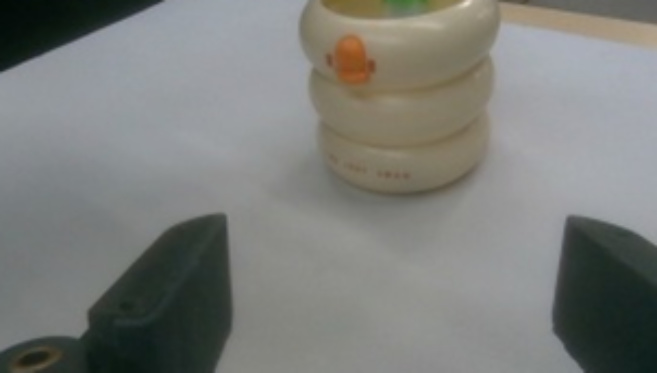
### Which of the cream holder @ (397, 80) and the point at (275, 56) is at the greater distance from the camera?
The point at (275, 56)

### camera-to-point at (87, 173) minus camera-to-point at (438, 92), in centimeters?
Roughly 9.8 centimetres

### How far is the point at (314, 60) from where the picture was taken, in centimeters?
Roughly 26.2 centimetres

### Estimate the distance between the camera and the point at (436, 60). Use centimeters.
Roughly 24.0 centimetres

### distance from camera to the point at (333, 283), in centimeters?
Roughly 25.0 centimetres

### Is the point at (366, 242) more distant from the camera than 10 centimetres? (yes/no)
Yes

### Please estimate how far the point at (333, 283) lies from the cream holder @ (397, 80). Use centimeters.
Roughly 10.1 centimetres

